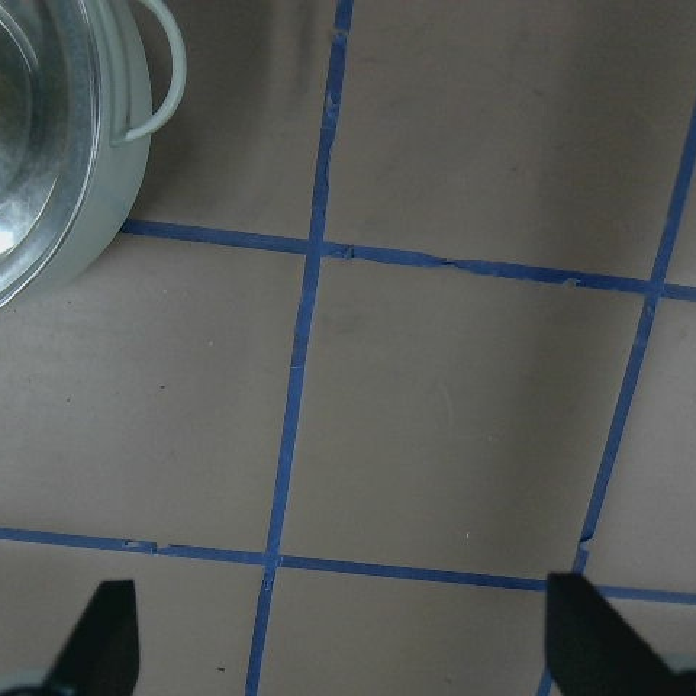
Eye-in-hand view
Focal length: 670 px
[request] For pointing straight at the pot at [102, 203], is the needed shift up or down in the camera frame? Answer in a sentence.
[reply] Camera frame says up.
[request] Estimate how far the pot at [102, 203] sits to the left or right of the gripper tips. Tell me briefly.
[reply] Should be 10.8 cm to the left.
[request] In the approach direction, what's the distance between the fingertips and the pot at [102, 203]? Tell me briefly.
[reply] 20.2 cm from the fingertips.
